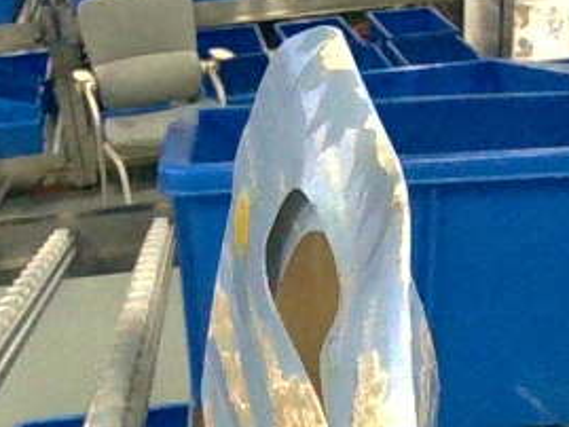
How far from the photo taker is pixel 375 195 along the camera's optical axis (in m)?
0.10

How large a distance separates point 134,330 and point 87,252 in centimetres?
47.1

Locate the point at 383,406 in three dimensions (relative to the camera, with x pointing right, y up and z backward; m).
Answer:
(0.009, -0.018, -0.076)

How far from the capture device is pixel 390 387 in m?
0.08

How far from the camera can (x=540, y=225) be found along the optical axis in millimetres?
489

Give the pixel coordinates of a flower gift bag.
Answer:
(314, 400)

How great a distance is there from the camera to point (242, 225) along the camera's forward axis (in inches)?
6.07

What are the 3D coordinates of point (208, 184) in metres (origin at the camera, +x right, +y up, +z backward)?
(-0.041, 0.015, -0.466)

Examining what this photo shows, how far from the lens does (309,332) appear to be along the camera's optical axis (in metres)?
0.12

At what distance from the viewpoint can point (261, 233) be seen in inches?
5.59

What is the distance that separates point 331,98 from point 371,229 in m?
0.03

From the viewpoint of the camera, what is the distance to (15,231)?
4.188 feet

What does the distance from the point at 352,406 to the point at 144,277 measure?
0.93m

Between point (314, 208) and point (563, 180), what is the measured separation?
0.39 m

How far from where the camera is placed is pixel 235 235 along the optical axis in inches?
6.21
